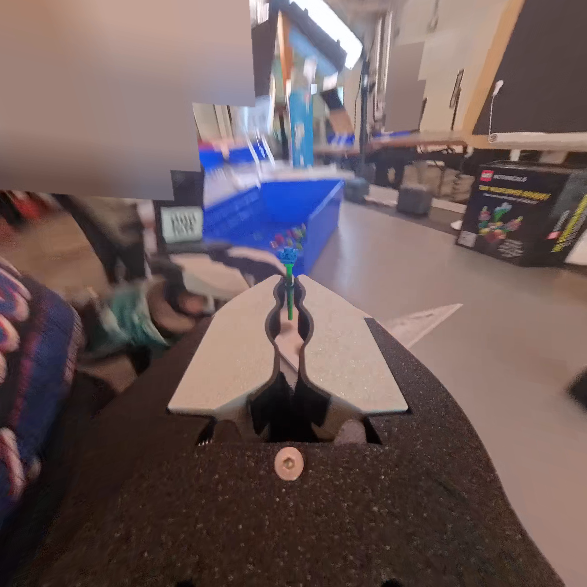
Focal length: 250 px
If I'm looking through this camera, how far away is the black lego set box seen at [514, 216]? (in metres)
~0.366 metres
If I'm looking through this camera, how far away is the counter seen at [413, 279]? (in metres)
~0.376 metres
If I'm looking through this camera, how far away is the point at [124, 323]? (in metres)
~0.274 metres
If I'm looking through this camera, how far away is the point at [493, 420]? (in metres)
~0.201 metres
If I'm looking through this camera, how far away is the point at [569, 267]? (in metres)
~0.370 metres
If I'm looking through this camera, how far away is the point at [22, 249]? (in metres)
~2.719 metres
